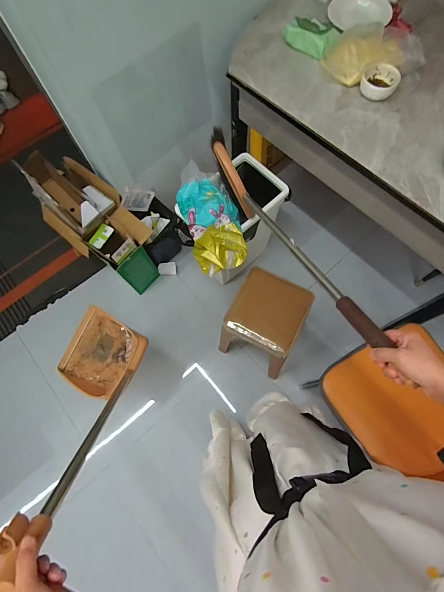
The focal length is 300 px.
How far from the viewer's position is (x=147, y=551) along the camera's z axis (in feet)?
3.897

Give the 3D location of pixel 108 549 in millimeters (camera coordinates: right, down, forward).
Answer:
(-438, 978, 1152)

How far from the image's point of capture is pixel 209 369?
4.927 feet

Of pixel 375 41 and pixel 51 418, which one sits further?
pixel 51 418

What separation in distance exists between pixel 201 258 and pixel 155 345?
0.640 metres

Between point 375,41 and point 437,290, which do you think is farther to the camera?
point 437,290

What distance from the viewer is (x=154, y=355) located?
1.451 m

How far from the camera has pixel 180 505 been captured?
4.189ft

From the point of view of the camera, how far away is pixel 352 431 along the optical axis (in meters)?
0.911

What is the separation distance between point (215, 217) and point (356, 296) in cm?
86.7

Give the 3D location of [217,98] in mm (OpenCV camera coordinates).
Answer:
(-16, -805, 1215)

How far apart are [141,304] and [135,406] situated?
18.70 inches

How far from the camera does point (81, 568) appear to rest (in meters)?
1.102

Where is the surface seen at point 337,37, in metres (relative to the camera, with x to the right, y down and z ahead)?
(0.352, -0.790, 0.915)

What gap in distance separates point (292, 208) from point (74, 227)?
1.061 m

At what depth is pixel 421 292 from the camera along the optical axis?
57.28 inches

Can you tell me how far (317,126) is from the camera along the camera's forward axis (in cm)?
87.7

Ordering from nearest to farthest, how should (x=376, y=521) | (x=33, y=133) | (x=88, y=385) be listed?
(x=376, y=521)
(x=88, y=385)
(x=33, y=133)

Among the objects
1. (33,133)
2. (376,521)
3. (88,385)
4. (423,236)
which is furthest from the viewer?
(33,133)

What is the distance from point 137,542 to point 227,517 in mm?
1068

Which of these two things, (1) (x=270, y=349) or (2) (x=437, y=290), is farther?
(2) (x=437, y=290)

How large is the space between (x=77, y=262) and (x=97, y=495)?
1028 mm

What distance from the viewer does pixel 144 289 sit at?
4.823 feet
